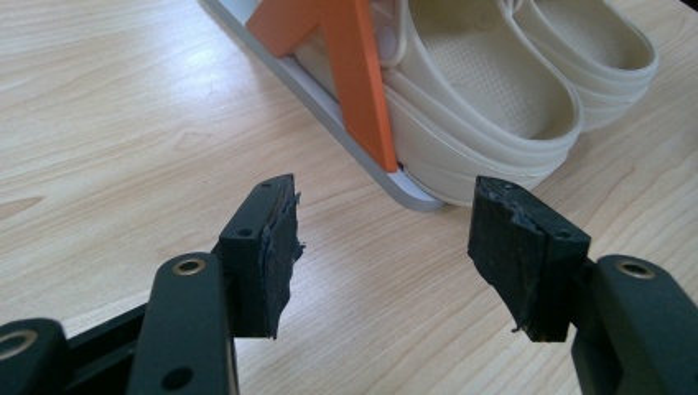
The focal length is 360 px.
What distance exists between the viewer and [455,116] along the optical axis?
0.536 feet

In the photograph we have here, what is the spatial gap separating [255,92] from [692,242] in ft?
0.991

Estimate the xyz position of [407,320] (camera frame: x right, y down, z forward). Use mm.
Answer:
(28, 59, 172)

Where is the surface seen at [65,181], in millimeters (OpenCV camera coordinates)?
(-140, -8, 175)

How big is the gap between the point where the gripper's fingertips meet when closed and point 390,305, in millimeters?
81

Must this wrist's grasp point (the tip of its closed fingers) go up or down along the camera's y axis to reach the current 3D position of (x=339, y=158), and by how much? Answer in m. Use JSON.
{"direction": "up", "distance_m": 0.025}

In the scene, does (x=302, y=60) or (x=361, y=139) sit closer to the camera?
(x=361, y=139)

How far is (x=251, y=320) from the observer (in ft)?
0.250

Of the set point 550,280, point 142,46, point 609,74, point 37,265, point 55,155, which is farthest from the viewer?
point 142,46

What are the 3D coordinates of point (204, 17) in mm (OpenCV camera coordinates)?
(-105, -131, 257)

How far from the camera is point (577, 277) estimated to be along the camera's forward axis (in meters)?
0.072

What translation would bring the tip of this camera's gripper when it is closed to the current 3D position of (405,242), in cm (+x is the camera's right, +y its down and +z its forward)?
(2.1, 2.2, 8.2)

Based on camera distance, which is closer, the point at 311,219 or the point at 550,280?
the point at 550,280

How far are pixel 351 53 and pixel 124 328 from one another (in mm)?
151

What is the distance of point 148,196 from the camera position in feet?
0.588

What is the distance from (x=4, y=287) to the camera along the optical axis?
0.482ft

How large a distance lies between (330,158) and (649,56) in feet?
0.677

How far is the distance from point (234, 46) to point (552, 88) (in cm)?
20.2

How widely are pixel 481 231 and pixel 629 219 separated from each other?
0.666ft

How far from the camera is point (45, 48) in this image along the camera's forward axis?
0.215 m

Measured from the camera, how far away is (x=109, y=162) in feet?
0.606

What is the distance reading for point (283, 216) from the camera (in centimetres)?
8.6

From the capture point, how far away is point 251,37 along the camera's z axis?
0.242 meters

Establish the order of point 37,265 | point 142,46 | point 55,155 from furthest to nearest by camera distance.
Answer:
1. point 142,46
2. point 55,155
3. point 37,265

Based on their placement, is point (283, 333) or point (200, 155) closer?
point (283, 333)

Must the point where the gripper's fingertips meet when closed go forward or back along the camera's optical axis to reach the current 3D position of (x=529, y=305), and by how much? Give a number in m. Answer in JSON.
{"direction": "back", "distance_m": 0.035}

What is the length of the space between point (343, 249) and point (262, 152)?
0.074m
